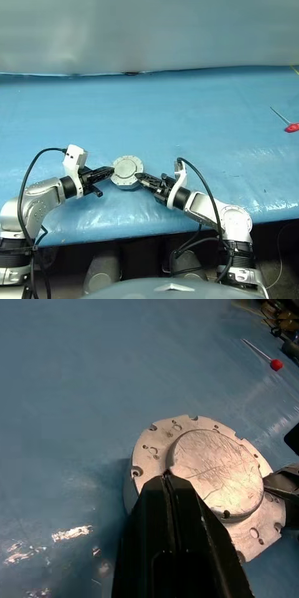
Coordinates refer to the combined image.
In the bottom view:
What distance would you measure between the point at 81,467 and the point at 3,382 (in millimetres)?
78

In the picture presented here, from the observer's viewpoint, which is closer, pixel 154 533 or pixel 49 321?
pixel 154 533

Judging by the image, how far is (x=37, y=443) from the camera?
0.142 metres

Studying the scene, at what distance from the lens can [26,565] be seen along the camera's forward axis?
0.340 feet

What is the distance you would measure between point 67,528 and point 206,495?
71 mm

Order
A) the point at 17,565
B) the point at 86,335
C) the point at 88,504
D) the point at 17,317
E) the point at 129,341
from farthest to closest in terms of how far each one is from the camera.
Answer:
the point at 129,341, the point at 86,335, the point at 17,317, the point at 88,504, the point at 17,565

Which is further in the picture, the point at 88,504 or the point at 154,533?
the point at 88,504

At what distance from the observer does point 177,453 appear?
11.8 cm

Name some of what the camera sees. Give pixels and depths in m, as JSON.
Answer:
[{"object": "motor housing", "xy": [135, 486], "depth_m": 0.109}, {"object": "lid", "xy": [216, 470], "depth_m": 0.120}]

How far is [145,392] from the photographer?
236 mm

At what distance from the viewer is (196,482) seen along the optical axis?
112mm

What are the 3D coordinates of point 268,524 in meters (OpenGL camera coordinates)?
(0.063, -0.041, -0.132)

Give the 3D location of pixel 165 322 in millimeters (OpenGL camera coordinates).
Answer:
(25, 199, -388)

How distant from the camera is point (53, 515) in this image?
0.122 meters

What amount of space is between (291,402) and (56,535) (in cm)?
48.5

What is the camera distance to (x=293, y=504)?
5.98 inches

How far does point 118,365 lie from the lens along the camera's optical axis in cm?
23.9

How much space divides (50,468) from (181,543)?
3.89 inches
